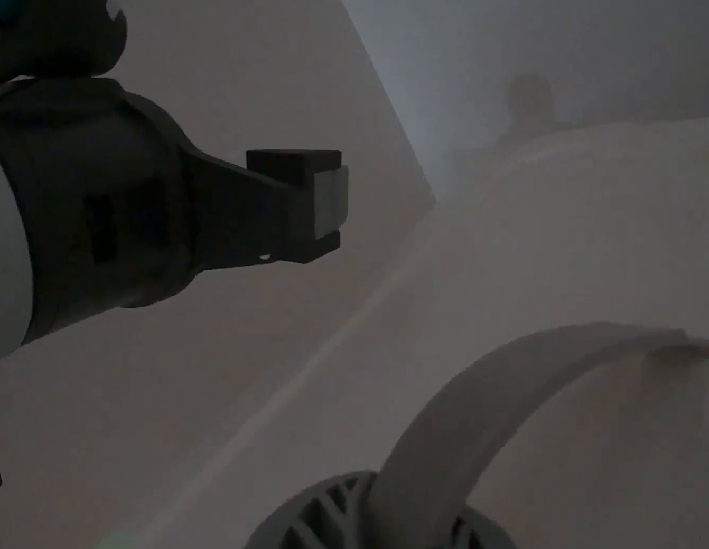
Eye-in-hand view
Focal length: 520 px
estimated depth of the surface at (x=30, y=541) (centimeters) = 30.1
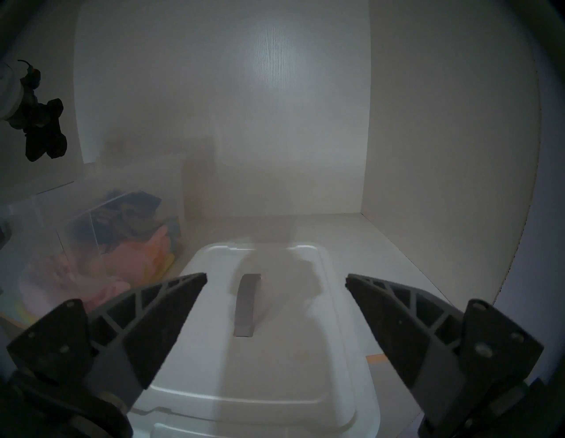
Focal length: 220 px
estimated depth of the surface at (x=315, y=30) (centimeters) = 52.4
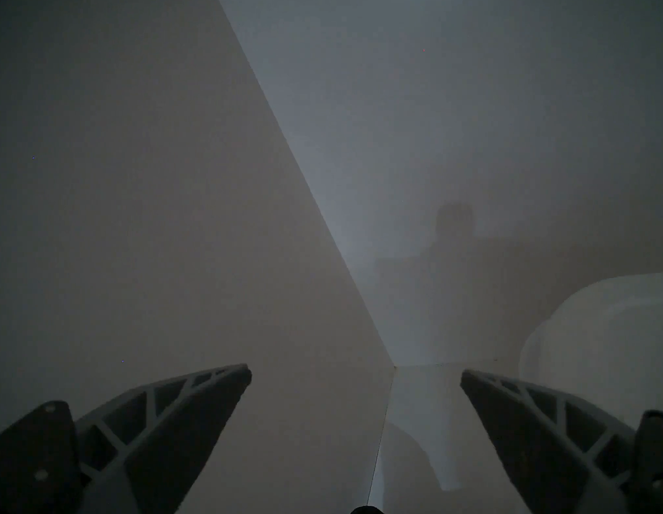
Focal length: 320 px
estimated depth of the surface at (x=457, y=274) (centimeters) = 35.9
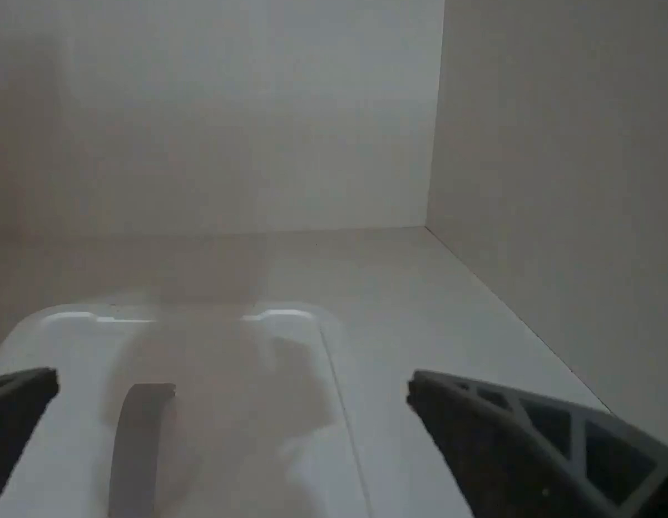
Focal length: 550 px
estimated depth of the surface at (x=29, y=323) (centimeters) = 44.8
